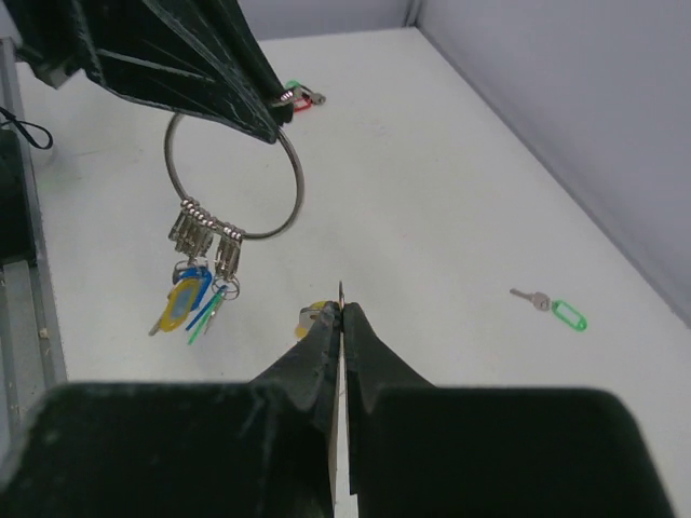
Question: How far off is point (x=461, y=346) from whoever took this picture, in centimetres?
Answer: 47.7 centimetres.

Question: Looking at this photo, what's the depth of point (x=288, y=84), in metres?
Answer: I'd estimate 0.680 metres.

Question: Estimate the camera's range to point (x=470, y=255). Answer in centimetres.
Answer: The depth is 55.4 centimetres.

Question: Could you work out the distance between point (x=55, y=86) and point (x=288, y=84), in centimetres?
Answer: Around 54.8 centimetres.

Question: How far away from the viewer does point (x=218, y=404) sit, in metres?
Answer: That's 0.034 metres.

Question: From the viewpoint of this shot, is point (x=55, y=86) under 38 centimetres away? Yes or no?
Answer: Yes.

